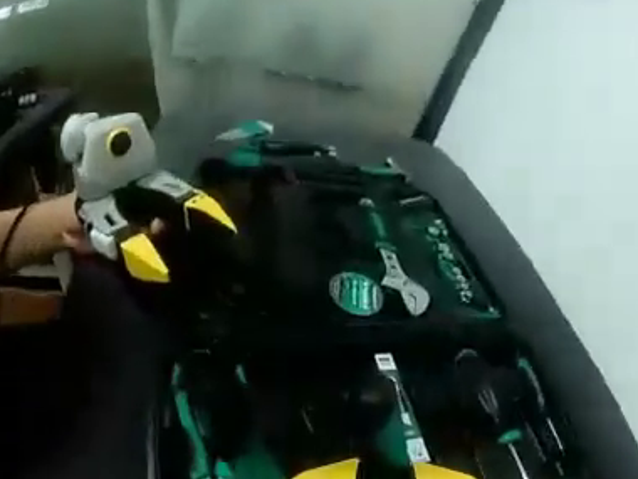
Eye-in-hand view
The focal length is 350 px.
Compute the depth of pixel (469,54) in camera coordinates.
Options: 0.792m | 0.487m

0.792m

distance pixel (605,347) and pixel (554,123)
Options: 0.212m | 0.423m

0.423m

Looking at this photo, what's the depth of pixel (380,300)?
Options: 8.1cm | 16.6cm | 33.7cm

33.7cm

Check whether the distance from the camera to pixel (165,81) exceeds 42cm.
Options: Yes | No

Yes

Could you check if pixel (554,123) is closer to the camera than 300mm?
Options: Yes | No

No

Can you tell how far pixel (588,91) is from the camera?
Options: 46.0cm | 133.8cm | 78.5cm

46.0cm

